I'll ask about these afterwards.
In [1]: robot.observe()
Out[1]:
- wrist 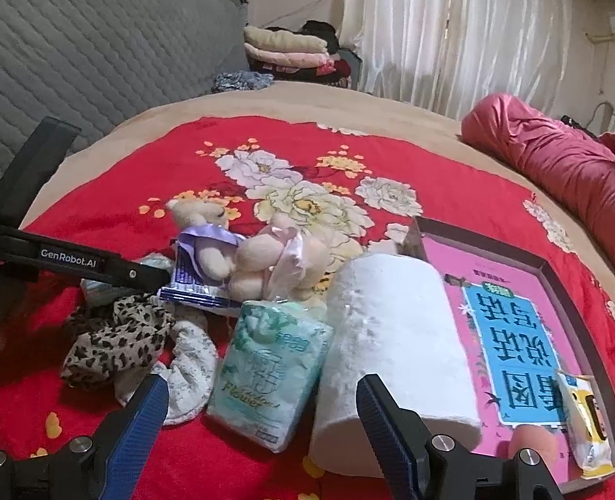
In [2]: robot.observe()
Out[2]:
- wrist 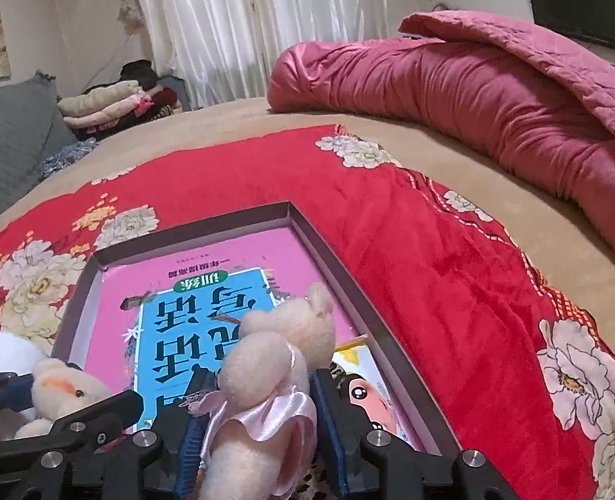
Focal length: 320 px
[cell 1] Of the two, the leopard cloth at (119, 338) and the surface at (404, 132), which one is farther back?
the surface at (404, 132)
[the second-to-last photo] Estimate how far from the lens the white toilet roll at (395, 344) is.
about 148 mm
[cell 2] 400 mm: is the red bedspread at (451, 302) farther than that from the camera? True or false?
false
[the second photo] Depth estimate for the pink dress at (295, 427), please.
about 85 mm
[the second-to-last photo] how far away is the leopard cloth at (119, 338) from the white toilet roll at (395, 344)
about 156 mm
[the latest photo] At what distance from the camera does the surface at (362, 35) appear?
about 2565 mm
